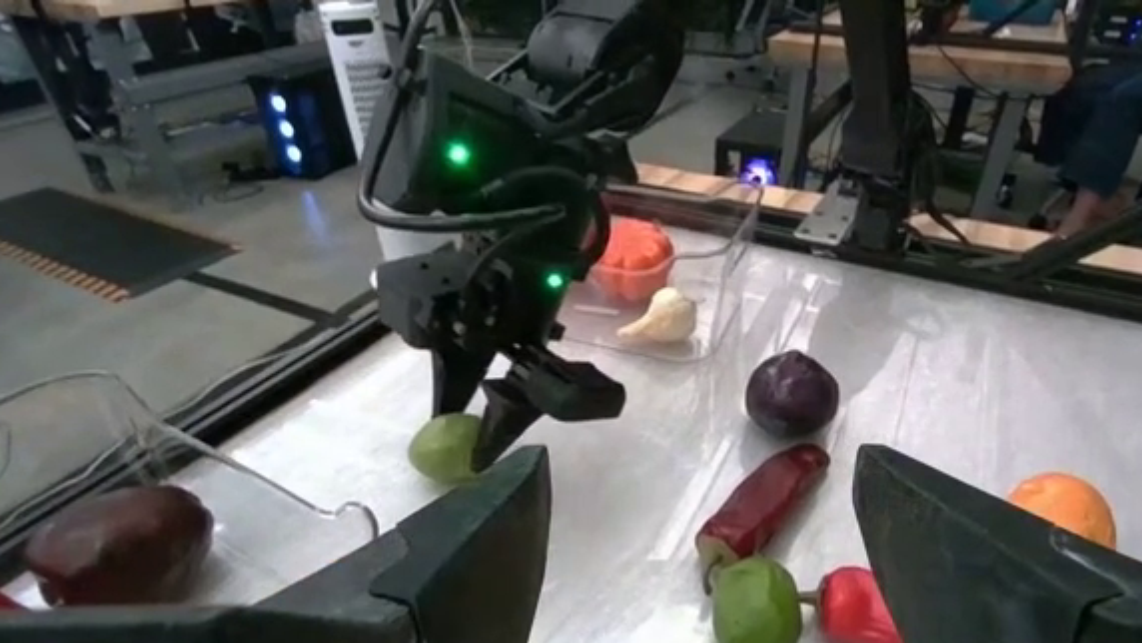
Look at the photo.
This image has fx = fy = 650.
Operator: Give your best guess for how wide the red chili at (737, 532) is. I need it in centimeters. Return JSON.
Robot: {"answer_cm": 3.5}
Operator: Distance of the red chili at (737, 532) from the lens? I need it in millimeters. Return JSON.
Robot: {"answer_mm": 363}
